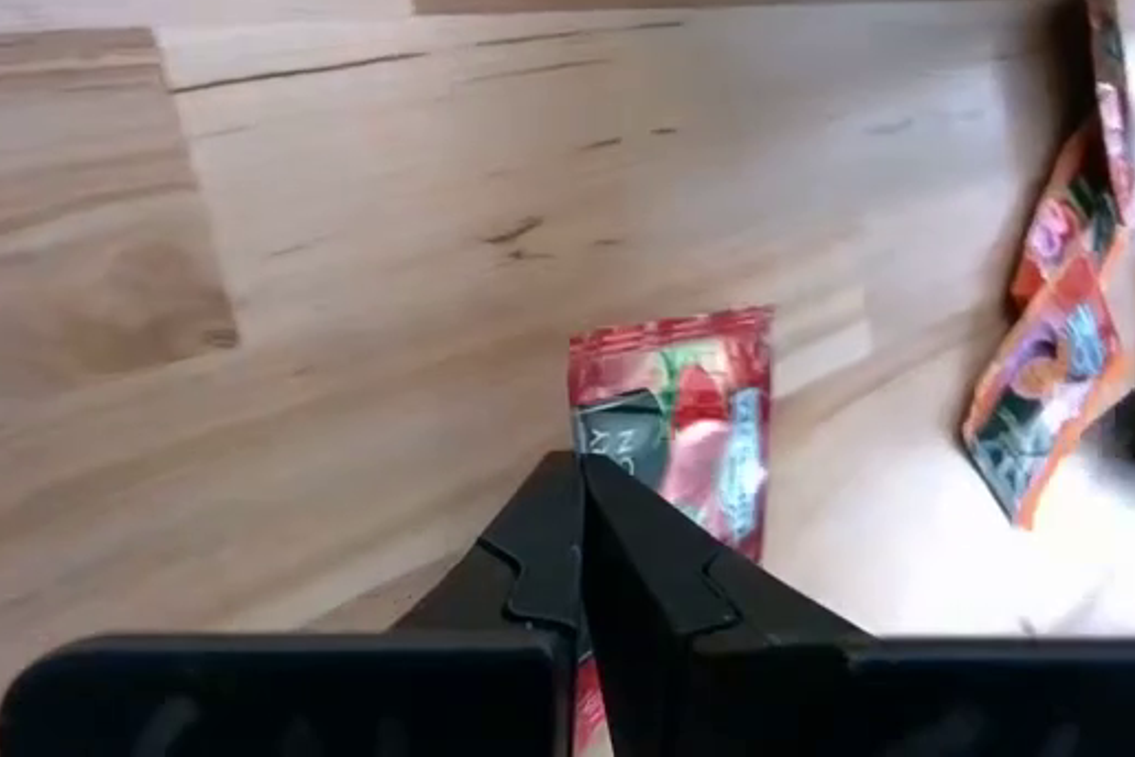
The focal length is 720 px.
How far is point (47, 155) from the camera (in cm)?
8.7
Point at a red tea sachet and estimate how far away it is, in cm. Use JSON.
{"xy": [1056, 361], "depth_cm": 22.8}
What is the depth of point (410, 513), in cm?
11.8
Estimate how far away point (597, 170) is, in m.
0.13
